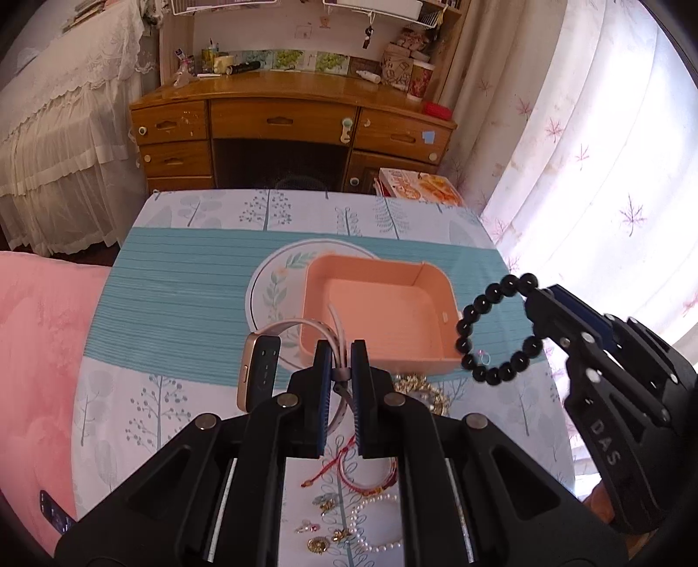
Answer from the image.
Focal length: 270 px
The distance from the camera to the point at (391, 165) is 881 mm.
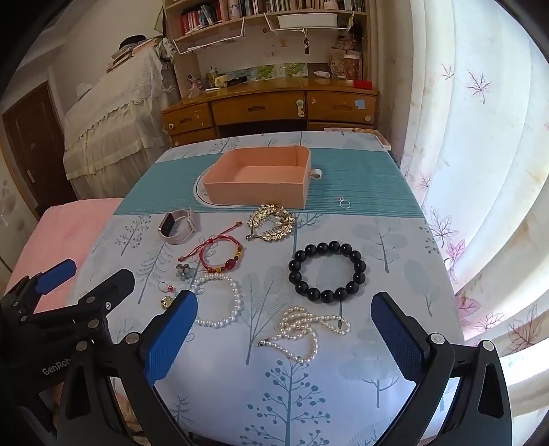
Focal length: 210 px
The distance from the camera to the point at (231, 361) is 182 mm.
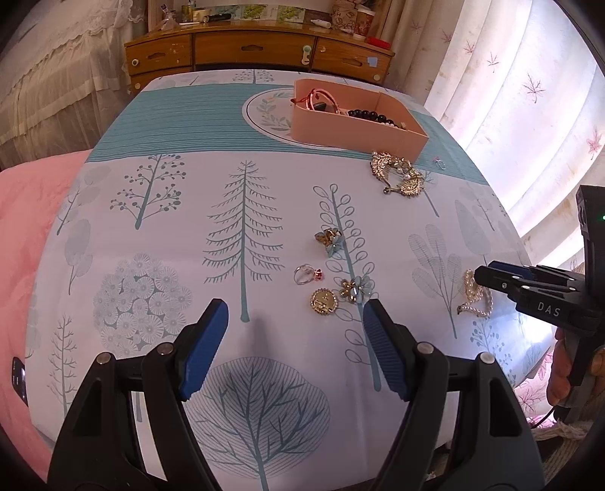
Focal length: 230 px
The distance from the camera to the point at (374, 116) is 320 mm.
